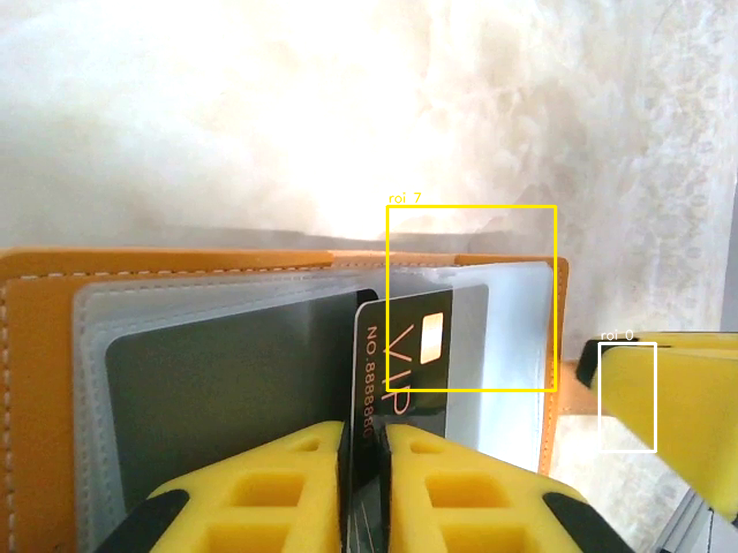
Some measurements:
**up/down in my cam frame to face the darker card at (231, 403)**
Up.

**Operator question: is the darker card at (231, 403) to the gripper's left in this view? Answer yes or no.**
Yes.

